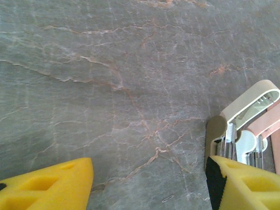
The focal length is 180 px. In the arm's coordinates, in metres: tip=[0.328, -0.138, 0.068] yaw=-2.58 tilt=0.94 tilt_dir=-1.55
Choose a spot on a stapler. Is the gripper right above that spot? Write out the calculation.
Stapler: pixel (279, 118)
Going straight down, the gripper lands at: (106, 163)
Gap right in the picture ≈ 0.166 m
Gap up in the picture ≈ 0.043 m
Picture right, in the arm's axes = (cos(yaw), sin(yaw)) = (cos(-2.58), sin(-2.58)) = (-0.846, -0.533)
Picture up, in the arm's axes = (-sin(yaw), cos(yaw)) = (0.533, -0.846)
Move = gap right × picture right + gap up × picture up = 0.166 × (-0.846, -0.533) + 0.043 × (0.533, -0.846) = (-0.118, -0.125) m
Target = tip + move = (0.328, -0.138) + (-0.118, -0.125) = (0.210, -0.263) m
Distance to move = √((-0.118)² + (-0.125)²) = 0.172 m
Lined up (within 0.02 m)? 0.172 ≥ 0.02, so no
